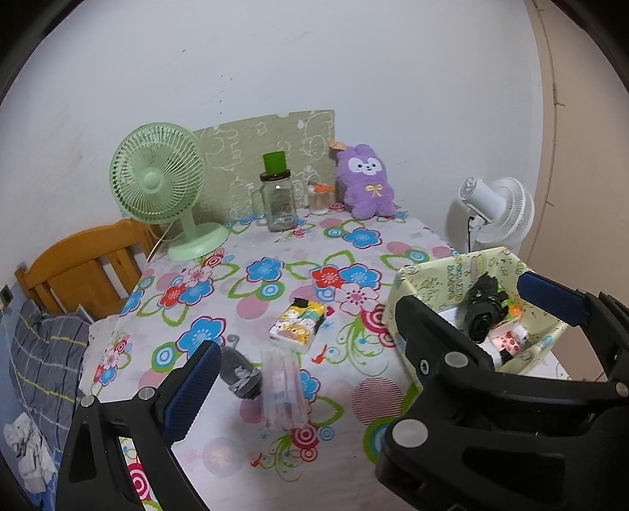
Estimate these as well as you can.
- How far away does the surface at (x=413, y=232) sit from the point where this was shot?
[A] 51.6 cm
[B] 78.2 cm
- [A] 51.6 cm
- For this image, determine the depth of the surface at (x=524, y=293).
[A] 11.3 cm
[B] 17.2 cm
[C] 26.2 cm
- [A] 11.3 cm
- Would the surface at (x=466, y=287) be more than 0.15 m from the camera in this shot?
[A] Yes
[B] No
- [A] Yes
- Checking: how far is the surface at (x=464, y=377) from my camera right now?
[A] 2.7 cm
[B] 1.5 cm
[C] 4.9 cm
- [C] 4.9 cm
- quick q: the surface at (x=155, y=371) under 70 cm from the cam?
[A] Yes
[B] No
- [A] Yes
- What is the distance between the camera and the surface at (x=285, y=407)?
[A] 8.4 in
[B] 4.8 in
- [A] 8.4 in
